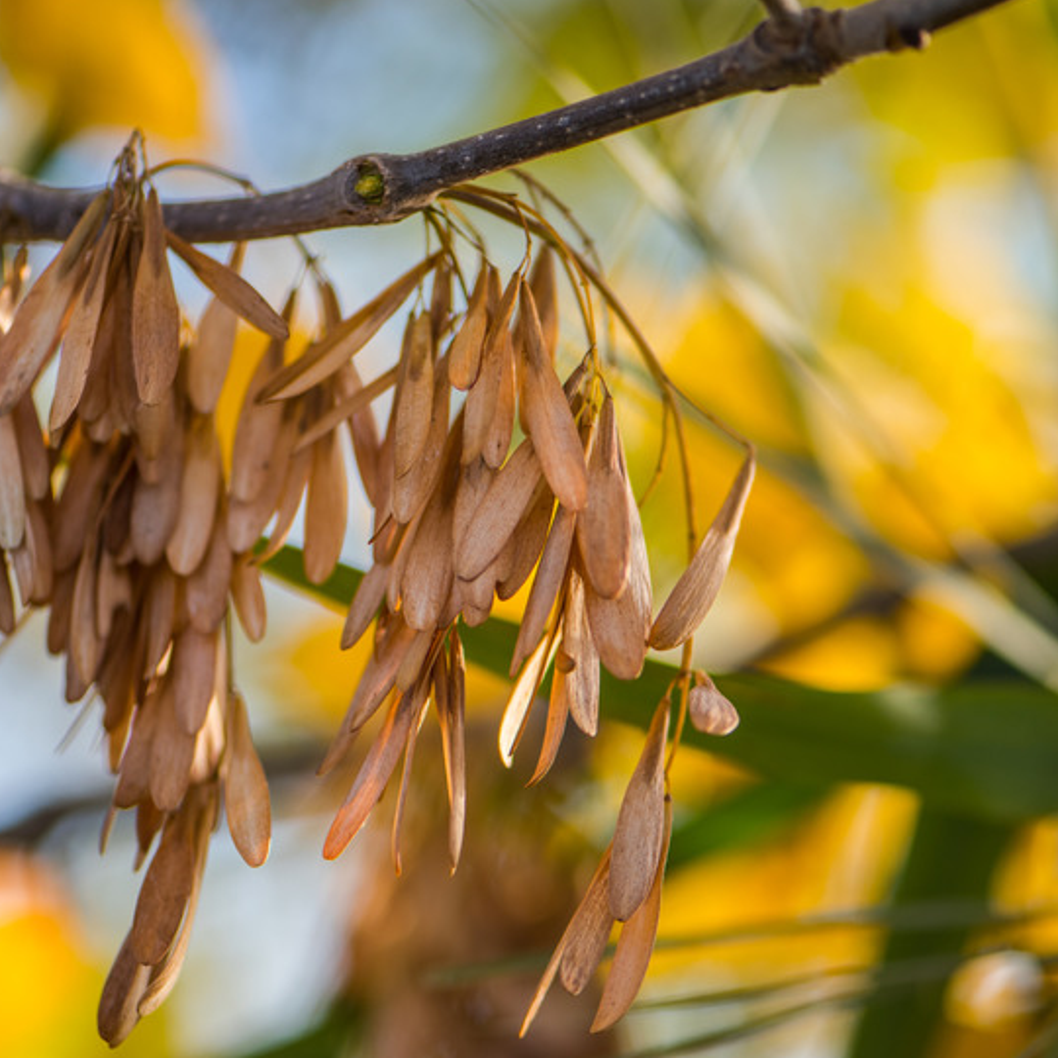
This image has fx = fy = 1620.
the narrow green leaf at x=949, y=729 to the dry brown seed at x=633, y=947 depth separation: 8.0 centimetres
the point at x=428, y=659 camera range: 23.2 centimetres
the point at x=404, y=649 camera range: 23.4 centimetres
